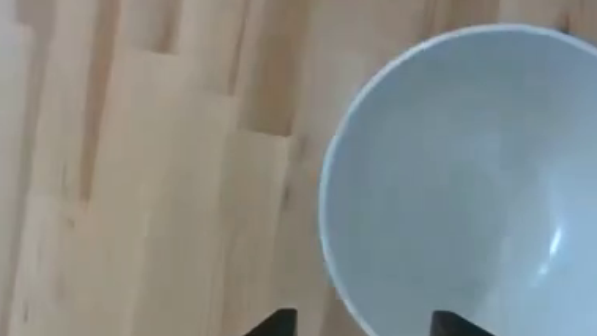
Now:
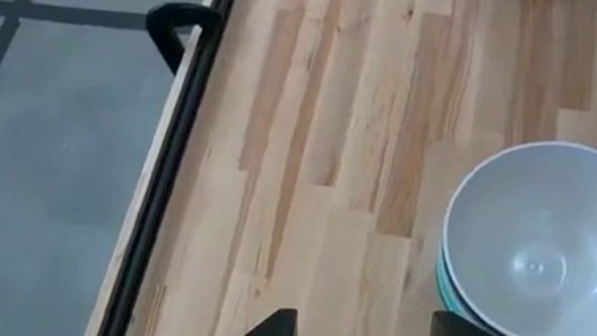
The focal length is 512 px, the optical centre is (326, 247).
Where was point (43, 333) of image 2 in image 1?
out of view
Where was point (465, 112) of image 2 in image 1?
out of view
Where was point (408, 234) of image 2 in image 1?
[287, 130]
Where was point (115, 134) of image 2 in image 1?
out of view
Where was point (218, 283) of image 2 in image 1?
[8, 211]
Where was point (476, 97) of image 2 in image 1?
out of view
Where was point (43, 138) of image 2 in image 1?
out of view
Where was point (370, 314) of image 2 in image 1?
[237, 249]
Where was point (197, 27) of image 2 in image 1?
out of view
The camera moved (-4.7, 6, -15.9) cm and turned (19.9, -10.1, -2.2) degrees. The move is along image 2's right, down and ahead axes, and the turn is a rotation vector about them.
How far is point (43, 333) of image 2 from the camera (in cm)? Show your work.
Match in image 1: out of view, so can't triangulate
Depth ≈ 149.7 cm
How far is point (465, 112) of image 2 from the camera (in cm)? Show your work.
Match in image 1: out of view, so can't triangulate
Depth ≈ 56.8 cm
